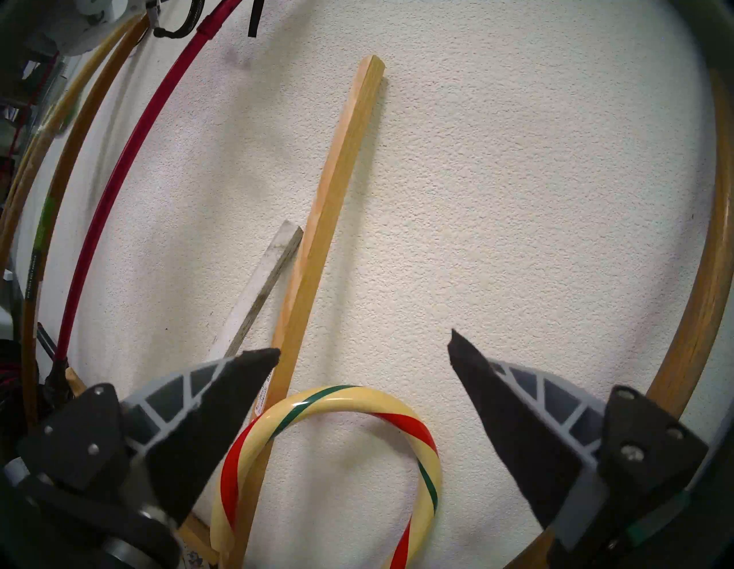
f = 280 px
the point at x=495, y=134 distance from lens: 24.1 cm
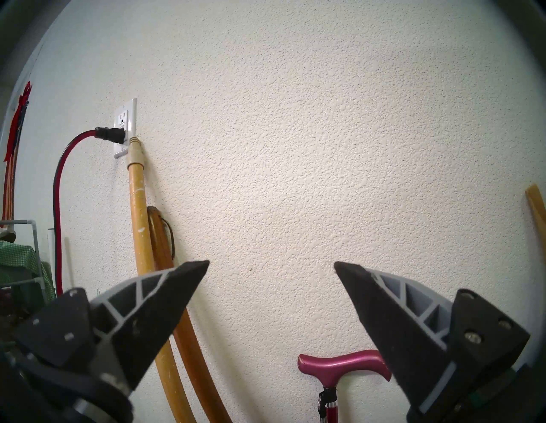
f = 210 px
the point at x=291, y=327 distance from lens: 27.3 cm
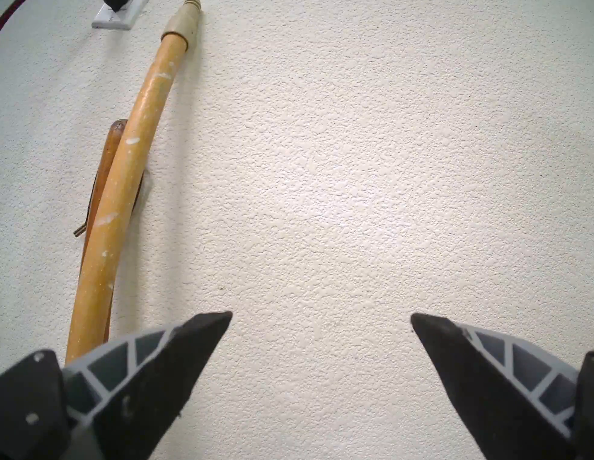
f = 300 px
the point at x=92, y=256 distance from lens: 19.6 cm
